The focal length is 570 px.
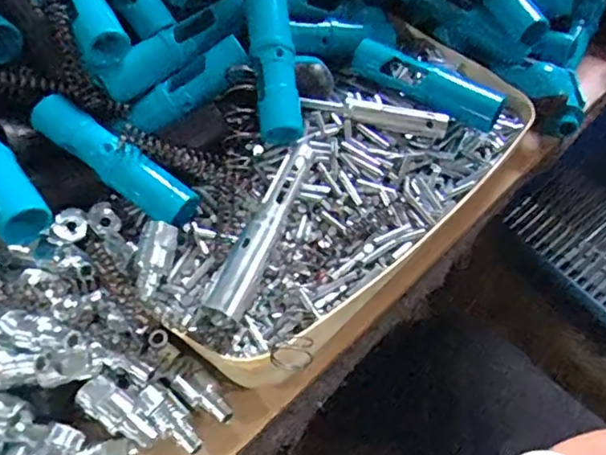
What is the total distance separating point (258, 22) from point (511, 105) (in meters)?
0.230

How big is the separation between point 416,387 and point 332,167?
0.487 metres

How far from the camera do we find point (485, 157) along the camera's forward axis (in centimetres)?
44.3

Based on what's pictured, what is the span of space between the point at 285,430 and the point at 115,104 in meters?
0.257

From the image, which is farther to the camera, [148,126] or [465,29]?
[465,29]

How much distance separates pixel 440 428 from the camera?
79.1 centimetres

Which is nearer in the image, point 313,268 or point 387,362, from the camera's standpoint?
point 313,268

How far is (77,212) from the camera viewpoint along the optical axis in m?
0.414

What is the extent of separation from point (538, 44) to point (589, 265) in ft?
0.982

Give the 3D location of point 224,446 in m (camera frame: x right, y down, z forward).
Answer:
(-0.048, 0.134, 0.355)

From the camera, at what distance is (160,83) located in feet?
1.404

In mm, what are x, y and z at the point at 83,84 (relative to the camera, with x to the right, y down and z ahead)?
(-155, -101, 417)

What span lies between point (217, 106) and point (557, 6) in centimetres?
36.2

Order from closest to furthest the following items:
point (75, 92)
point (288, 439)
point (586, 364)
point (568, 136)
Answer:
point (288, 439) → point (75, 92) → point (568, 136) → point (586, 364)

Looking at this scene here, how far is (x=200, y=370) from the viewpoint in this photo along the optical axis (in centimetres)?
36.9

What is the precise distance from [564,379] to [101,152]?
2.202 ft

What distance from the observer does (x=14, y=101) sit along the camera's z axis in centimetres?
41.2

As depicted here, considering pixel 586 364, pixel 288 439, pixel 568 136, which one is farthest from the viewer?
pixel 586 364

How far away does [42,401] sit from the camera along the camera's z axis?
35.5 centimetres

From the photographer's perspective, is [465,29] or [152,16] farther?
[465,29]

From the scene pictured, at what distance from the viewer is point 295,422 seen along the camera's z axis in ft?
1.221

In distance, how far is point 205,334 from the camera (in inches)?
13.72

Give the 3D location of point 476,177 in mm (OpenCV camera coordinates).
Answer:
(134, -39, 427)
